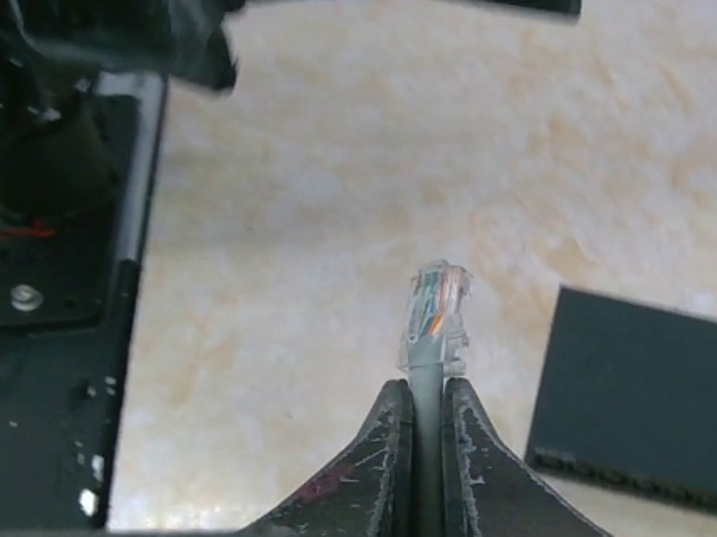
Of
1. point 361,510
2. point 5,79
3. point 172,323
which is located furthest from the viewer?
point 172,323

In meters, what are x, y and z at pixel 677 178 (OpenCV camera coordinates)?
(0.213, -0.060, 0.464)

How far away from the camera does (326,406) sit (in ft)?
1.167

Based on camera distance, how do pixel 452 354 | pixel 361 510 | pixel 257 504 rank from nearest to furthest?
1. pixel 361 510
2. pixel 452 354
3. pixel 257 504

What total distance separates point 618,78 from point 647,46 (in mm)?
61

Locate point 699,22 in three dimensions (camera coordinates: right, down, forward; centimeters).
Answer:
(29.6, -21.4, 60.3)

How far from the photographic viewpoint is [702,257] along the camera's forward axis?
1.358ft

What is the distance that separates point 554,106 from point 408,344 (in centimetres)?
42.5

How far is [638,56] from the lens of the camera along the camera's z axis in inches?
22.36

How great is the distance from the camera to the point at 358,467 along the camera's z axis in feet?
0.320

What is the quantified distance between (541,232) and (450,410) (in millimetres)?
328

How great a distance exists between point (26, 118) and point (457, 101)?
0.283m

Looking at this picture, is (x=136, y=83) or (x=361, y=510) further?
(x=136, y=83)

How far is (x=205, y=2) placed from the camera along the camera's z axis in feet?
0.485

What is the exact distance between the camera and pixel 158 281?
16.39 inches

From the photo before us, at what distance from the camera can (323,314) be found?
0.396 metres

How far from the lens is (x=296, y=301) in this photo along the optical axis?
40.4cm

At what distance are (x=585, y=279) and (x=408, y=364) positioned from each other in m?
0.293

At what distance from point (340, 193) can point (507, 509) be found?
0.388 meters

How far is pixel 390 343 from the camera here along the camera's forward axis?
1.249 feet

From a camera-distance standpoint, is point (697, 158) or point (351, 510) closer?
point (351, 510)

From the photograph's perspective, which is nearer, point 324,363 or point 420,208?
point 324,363

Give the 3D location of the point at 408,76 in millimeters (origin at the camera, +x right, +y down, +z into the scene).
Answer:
(39, -144, 551)
